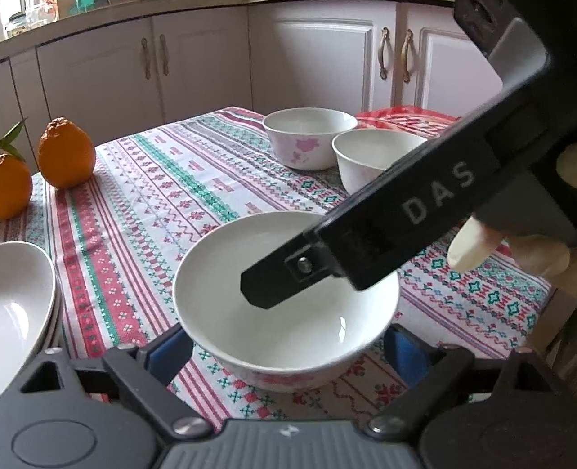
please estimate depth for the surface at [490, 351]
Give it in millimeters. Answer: 174 mm
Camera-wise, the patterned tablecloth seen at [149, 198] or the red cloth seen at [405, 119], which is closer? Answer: the patterned tablecloth
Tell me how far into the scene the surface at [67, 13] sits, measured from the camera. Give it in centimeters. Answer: 87.5 cm
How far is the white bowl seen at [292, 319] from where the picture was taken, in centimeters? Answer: 17.6 cm
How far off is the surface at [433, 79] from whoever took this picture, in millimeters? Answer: 696 mm
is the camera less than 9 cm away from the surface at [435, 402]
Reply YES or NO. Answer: YES
